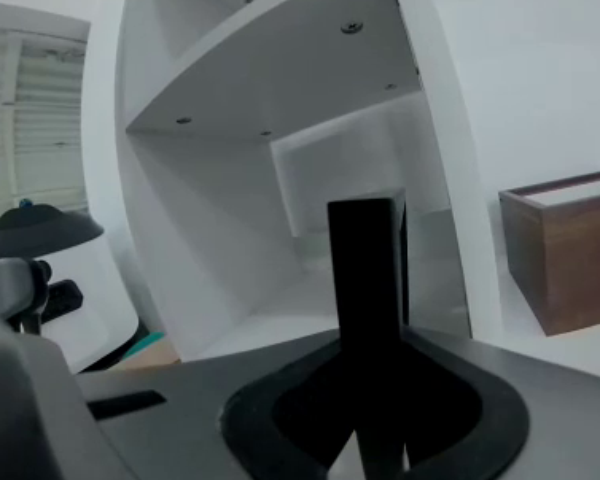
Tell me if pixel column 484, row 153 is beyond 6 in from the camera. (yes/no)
yes

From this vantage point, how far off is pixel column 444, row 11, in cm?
around 20.4 cm

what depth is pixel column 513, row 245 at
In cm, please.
around 17.3 cm

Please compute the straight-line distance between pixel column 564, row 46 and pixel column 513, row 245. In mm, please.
around 300 mm

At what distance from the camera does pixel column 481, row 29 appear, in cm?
around 18.5 cm

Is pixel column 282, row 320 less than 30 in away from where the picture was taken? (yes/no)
yes

